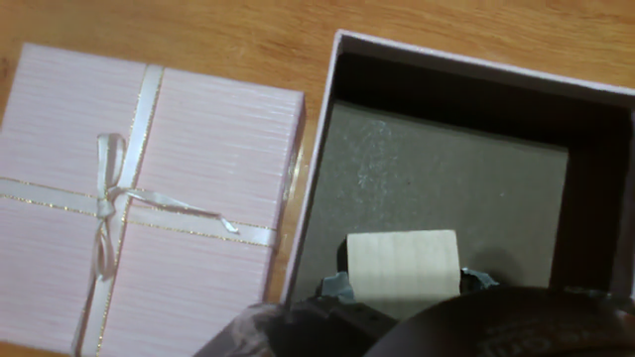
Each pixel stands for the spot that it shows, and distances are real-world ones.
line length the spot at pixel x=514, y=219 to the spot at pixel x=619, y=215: 6.2 cm
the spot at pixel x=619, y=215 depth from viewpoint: 20.2 cm
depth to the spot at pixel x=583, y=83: 19.9 cm
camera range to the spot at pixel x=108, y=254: 22.3 cm
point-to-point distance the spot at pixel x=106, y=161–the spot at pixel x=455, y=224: 19.2 cm
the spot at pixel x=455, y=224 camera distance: 25.9 cm
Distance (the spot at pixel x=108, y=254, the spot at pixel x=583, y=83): 23.6 cm
